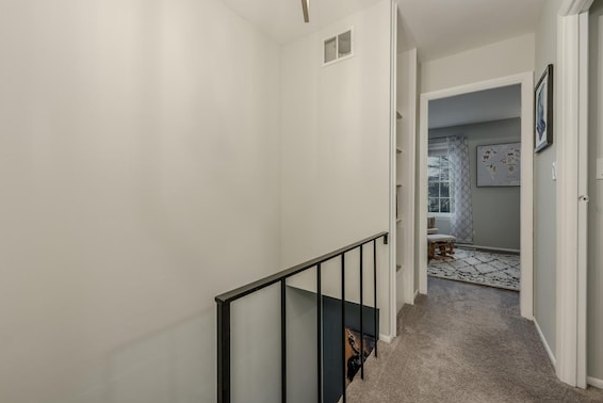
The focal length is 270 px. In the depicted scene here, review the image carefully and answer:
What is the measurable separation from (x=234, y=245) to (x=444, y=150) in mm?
4852

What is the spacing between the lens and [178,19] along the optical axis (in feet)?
5.81

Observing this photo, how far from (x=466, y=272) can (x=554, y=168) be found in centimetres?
233

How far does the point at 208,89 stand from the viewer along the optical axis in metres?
1.97

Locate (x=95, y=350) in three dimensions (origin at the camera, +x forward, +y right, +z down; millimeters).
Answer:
(1448, -1039, 748)

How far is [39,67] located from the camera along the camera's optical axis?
4.08 feet

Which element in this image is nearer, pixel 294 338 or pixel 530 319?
pixel 530 319

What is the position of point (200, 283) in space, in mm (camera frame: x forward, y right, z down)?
(1955, -698, 564)

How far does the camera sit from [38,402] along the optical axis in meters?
1.29

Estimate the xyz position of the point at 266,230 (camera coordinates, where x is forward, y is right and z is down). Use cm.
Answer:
(253, -31, 26)

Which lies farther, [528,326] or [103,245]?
[528,326]

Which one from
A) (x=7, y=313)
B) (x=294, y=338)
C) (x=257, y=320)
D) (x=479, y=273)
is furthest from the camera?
(x=479, y=273)

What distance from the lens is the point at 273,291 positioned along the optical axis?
2609 mm

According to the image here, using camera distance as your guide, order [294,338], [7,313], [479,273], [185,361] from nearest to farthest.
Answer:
1. [7,313]
2. [185,361]
3. [294,338]
4. [479,273]

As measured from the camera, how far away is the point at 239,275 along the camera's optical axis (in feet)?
7.44

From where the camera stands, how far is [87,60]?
4.53ft

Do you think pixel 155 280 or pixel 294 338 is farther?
pixel 294 338

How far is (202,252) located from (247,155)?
86cm

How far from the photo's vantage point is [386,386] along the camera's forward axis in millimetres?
1506

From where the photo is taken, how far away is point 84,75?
1.37 metres

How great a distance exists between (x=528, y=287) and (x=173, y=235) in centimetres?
277

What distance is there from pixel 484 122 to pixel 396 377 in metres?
5.00

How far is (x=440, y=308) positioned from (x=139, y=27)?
3.04 meters
